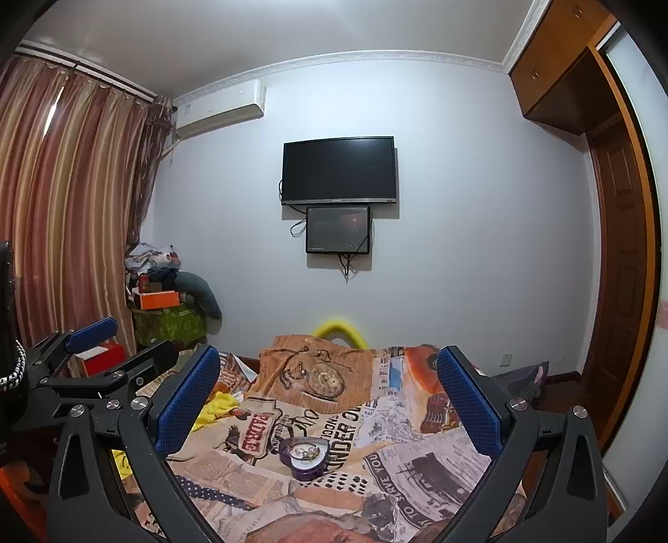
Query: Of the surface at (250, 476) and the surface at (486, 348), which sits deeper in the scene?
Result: the surface at (486, 348)
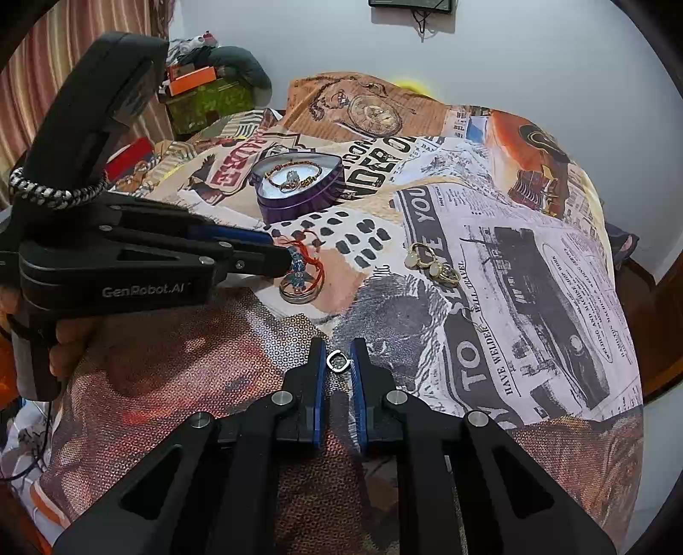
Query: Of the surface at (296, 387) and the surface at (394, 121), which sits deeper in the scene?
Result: the surface at (394, 121)
